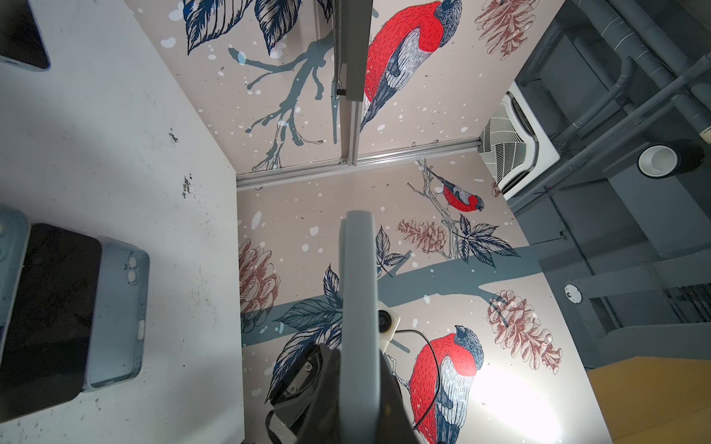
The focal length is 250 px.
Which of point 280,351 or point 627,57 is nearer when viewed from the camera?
point 280,351

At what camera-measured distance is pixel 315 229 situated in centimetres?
85.3

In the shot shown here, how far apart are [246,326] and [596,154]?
2381mm

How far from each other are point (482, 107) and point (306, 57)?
0.635 meters

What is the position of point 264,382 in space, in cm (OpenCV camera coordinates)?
(-24.5, 42.6, 68.7)

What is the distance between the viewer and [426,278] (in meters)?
0.793

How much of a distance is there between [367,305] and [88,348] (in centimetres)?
34.3

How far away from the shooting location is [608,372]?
1.433m

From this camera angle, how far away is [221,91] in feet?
2.018

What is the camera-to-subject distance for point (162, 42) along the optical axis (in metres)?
0.490

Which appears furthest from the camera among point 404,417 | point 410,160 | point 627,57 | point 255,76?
point 627,57

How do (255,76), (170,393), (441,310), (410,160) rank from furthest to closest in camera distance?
(410,160) > (441,310) > (255,76) > (170,393)

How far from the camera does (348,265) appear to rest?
77 mm

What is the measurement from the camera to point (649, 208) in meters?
1.582

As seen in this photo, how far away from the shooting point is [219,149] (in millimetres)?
737

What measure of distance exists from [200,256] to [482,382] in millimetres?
786

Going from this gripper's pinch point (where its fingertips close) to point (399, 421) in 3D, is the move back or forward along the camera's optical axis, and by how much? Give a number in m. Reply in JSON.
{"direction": "back", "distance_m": 0.033}

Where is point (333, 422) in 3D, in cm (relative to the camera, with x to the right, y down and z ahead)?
(-0.5, 4.8, 6.2)

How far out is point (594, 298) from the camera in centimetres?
199.9

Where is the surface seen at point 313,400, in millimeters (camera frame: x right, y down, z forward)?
(-11, 47, 69)

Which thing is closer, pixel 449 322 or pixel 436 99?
pixel 449 322

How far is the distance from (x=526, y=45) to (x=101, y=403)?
108.0cm

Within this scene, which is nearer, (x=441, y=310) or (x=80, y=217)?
(x=80, y=217)

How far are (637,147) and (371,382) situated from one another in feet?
8.120

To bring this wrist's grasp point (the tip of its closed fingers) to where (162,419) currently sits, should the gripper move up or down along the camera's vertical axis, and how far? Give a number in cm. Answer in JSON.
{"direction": "down", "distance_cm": 21.2}

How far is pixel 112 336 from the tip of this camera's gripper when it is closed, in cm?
34.7

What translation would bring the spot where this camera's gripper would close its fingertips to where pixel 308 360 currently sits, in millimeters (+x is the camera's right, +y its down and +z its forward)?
(-44, 82, 152)
